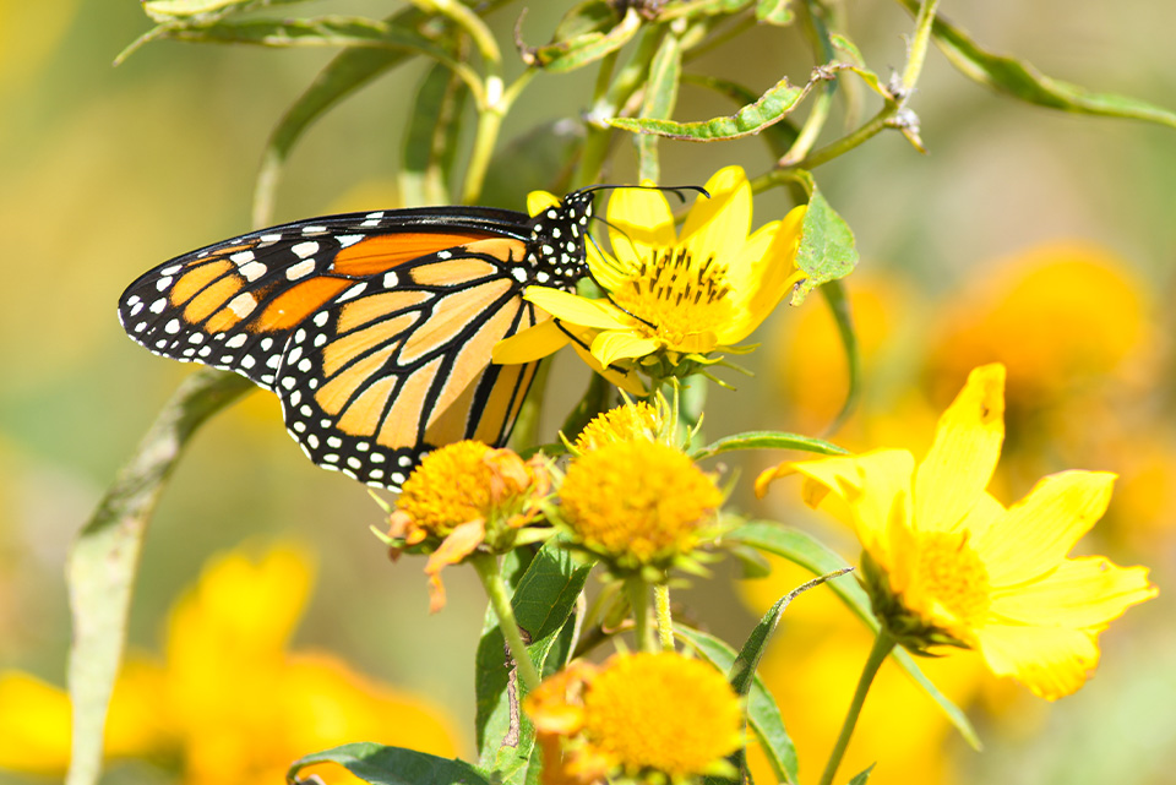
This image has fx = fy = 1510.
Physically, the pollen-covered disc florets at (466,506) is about 1.6 cm in length.
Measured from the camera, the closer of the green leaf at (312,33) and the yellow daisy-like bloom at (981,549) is the yellow daisy-like bloom.
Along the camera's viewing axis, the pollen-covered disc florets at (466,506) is 14.0 cm out.
